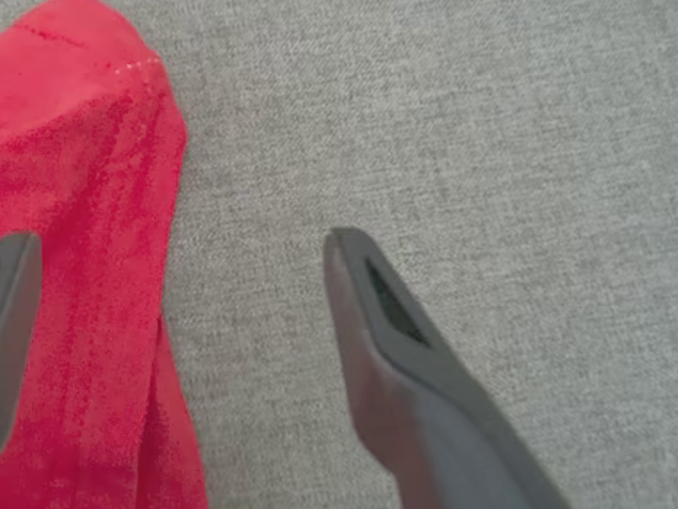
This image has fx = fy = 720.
point (x=31, y=245) depth estimate (centimetres): 10
point (x=279, y=43) depth (from camera) (centimetres): 17
point (x=632, y=285) z distance from camera (centimetres): 17
point (x=544, y=174) ↔ point (x=632, y=285) distance (centimetres): 3
depth offset point (x=544, y=174) relative to point (x=443, y=429) (centimetres): 9
point (x=381, y=330) z-depth (centimetres): 9
